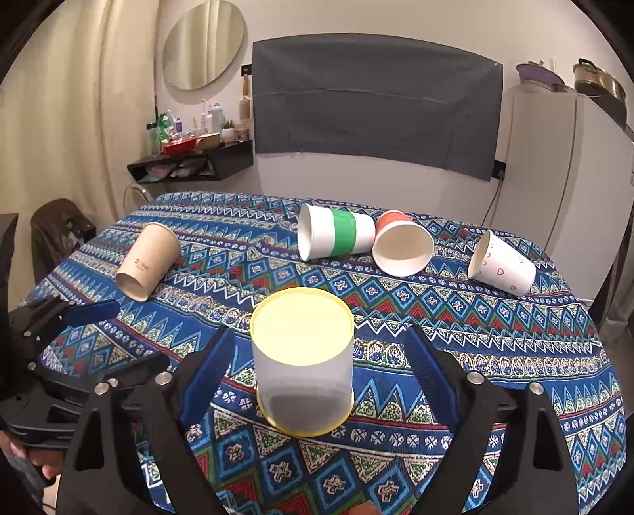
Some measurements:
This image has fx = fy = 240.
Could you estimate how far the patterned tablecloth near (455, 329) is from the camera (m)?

0.225 m

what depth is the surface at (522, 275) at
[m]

0.234 m

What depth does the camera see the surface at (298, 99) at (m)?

0.912 m

